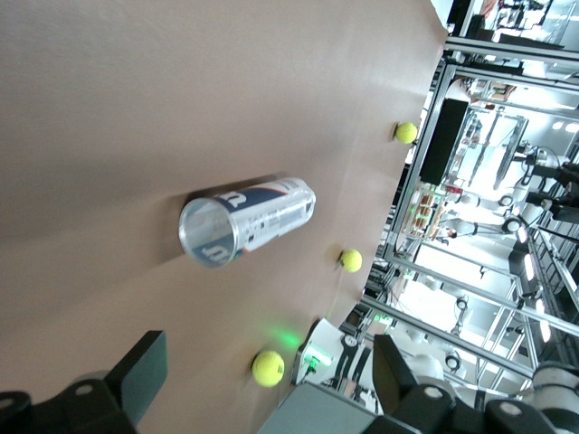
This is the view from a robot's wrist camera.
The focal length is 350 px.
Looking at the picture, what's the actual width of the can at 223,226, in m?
approximately 0.069 m
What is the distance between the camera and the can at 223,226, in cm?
approximately 36.2 cm
